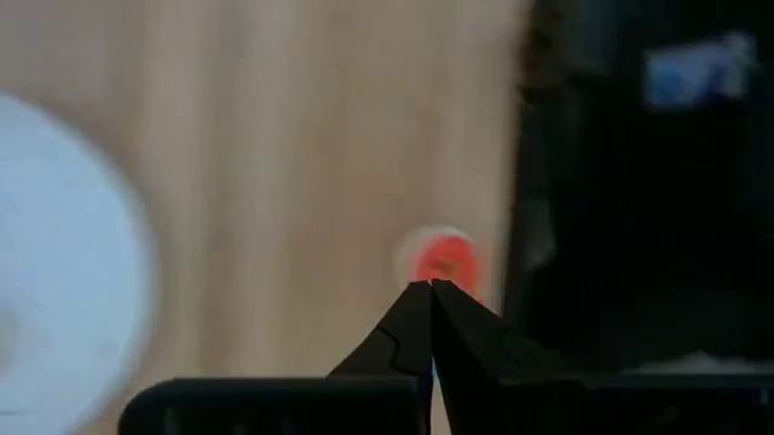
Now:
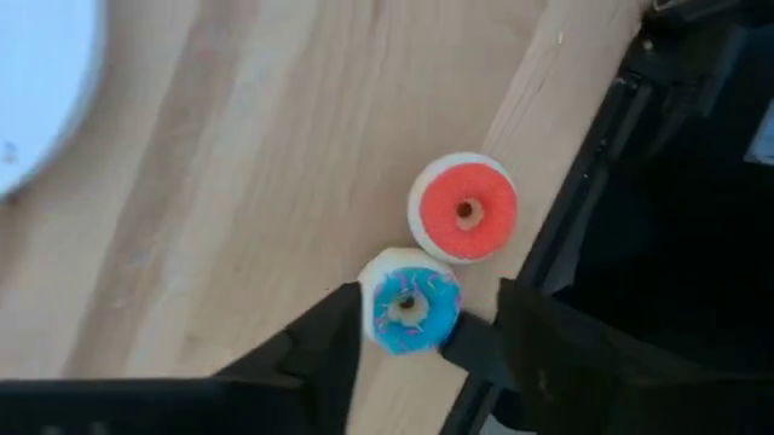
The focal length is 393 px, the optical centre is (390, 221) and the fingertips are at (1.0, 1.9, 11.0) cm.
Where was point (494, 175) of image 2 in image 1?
[453, 240]
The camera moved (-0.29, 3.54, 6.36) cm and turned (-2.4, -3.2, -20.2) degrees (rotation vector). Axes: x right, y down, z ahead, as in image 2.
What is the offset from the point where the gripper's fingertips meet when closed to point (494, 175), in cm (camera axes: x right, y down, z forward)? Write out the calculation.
Same point in image 1: (453, 240)
Lens distortion: small
Without the rotation = (453, 240) rotated by (2.4, 3.2, 20.2) degrees = (467, 249)
Disparity in y = 249 − 175 = 74 px
Pixels from centre = 249 − 221 = 28 px
Depth = (focal length × move down − pixels from centre × move ahead) / disparity = (393 × 3.54 − 28 × 6.36) / 74 = (1391.22 − 178.08) / 74 = 1213.14 / 74 = 16.4 cm
Right of the camera = (x − centre x) × depth / focal length = (494 − 390) × 16.4 / 393 = 4.3 cm
Down from the camera = (y − centre y) × depth / focal length = (175 − 221) × 16.4 / 393 = -1.9 cm
Offset = (right, down, depth) − fingertips = (4.3, -1.9, 16.4) − (1.0, 1.9, 11.0) = (3.3, -3.8, 5.4) cm
Is that point where the fingertips would close? no
